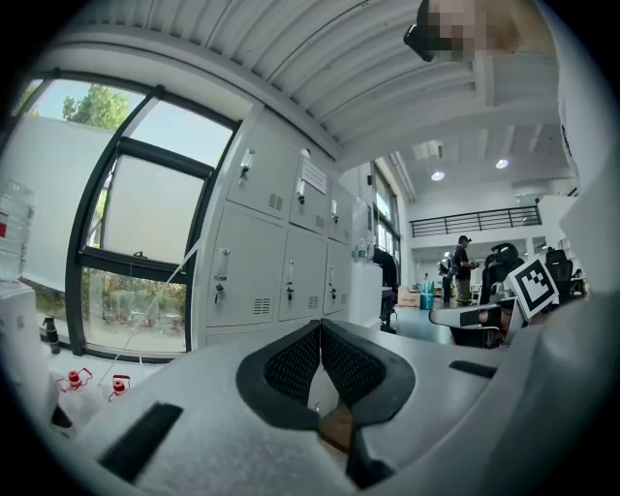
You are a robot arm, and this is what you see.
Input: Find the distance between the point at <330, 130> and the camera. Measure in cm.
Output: 155.9 cm
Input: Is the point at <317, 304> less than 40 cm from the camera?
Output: no
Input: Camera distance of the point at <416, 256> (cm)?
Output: 531.1 cm
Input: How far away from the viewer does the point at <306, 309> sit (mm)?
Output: 712 mm
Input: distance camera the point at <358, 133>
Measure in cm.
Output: 154.0 cm
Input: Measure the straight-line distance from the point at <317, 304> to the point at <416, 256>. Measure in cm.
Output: 620.0 cm
